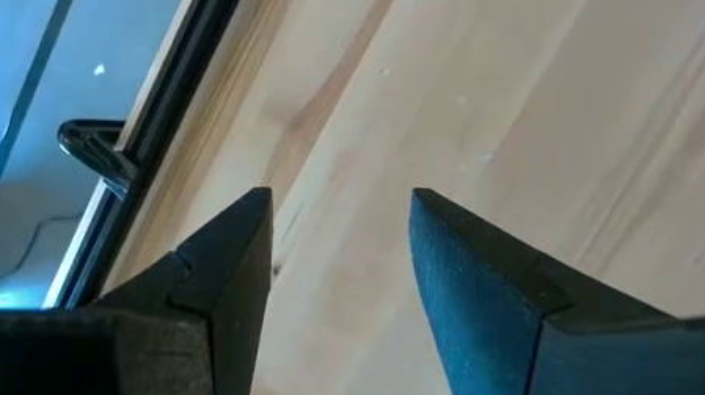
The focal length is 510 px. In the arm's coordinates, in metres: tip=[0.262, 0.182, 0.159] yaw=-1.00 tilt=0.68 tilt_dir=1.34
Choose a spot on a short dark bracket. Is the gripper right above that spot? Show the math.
Short dark bracket: pixel (99, 148)
Going straight down, the gripper lands at: (488, 196)
Offset right in the image ~ -0.247 m
Offset up in the image ~ 0.032 m
Image right, in the arm's axes = (cos(yaw), sin(yaw)) = (cos(-1.00), sin(-1.00)) = (0.540, -0.841)
Image up, in the arm's axes = (-sin(yaw), cos(yaw)) = (0.841, 0.540)
Move = offset right * image right + offset up * image up = -0.247 * (0.540, -0.841) + 0.032 * (0.841, 0.540) = (-0.106, 0.225) m
Goal = tip + move = (0.262, 0.182) + (-0.106, 0.225) = (0.156, 0.407) m
Length of the move = sqrt((-0.106)**2 + 0.225**2) = 0.249 m
Lined up (within 0.02 m)? 0.249 >= 0.02, so no
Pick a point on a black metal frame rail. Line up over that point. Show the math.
Black metal frame rail: pixel (208, 41)
Going straight down, the gripper lands at: (488, 196)
Offset right in the image ~ -0.170 m
Offset up in the image ~ 0.101 m
Image right, in the arm's axes = (cos(yaw), sin(yaw)) = (cos(-1.00), sin(-1.00)) = (0.540, -0.841)
Image up, in the arm's axes = (-sin(yaw), cos(yaw)) = (0.841, 0.540)
Move = offset right * image right + offset up * image up = -0.170 * (0.540, -0.841) + 0.101 * (0.841, 0.540) = (-0.007, 0.198) m
Goal = tip + move = (0.262, 0.182) + (-0.007, 0.198) = (0.255, 0.380) m
Length of the move = sqrt((-0.007)**2 + 0.198**2) = 0.198 m
Already lined up (within 0.02 m)? 0.198 >= 0.02, so no
